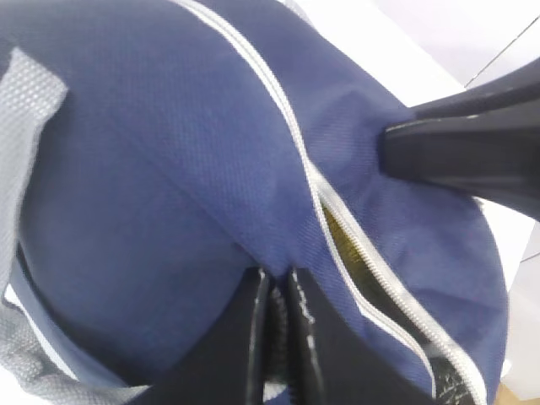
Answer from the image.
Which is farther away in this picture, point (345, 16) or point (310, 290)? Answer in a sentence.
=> For point (345, 16) versus point (310, 290), the deeper object is point (345, 16).
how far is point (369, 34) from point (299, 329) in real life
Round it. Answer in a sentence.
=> The straight-line distance between point (299, 329) and point (369, 34) is 72 cm.
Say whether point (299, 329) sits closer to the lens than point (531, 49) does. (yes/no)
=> Yes
